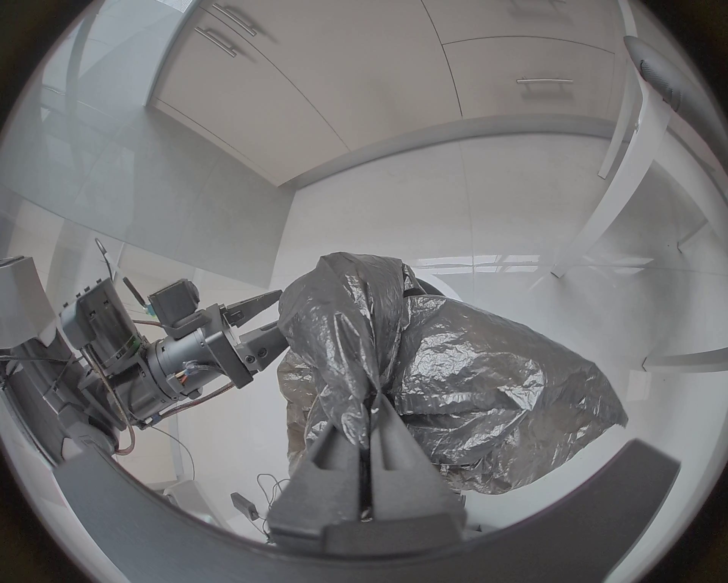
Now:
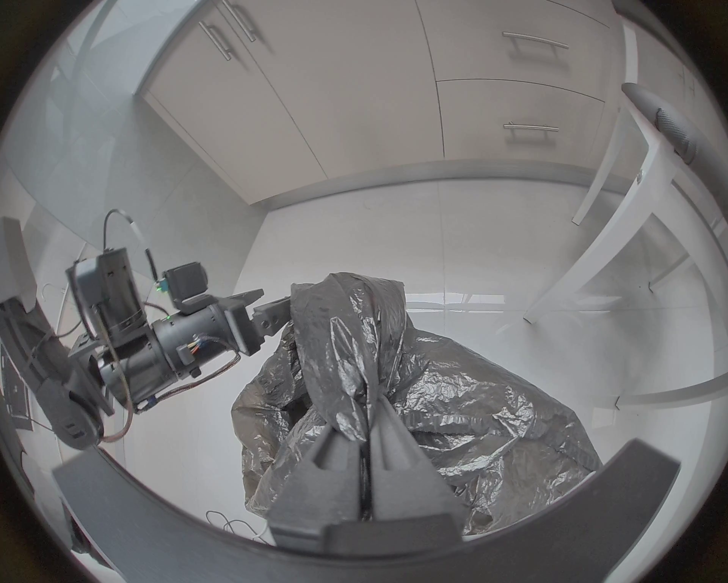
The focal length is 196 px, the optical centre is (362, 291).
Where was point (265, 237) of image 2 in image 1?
[297, 214]
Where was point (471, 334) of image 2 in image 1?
[499, 289]
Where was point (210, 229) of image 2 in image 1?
[244, 214]
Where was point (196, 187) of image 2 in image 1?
[225, 178]
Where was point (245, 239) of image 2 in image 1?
[278, 219]
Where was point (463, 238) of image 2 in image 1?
[489, 196]
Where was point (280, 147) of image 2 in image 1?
[299, 128]
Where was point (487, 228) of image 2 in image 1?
[512, 185]
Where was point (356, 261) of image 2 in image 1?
[387, 227]
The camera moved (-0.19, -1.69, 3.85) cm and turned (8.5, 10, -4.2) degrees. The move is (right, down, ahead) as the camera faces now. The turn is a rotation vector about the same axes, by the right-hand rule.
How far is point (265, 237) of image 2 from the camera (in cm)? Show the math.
Match in image 1: (297, 214)
Lens distortion: too large to triangulate
Depth by eye ≈ 78.7 cm
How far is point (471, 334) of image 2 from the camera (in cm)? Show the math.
Match in image 1: (499, 289)
Lens distortion: too large to triangulate
Depth by eye ≈ 39.1 cm
